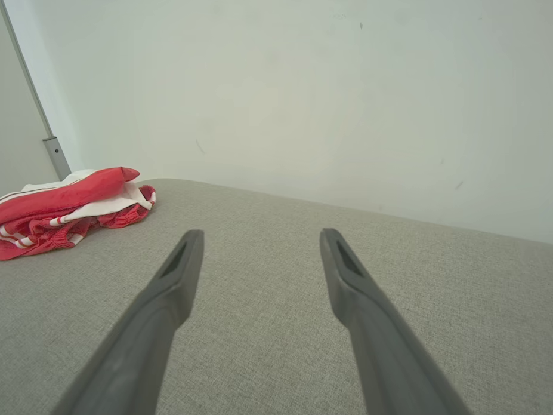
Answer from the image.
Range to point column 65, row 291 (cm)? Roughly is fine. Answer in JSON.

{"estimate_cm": 29}

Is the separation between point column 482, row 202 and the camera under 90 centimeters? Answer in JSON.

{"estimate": true}

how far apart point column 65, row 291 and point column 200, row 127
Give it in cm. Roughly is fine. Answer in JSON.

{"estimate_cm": 50}

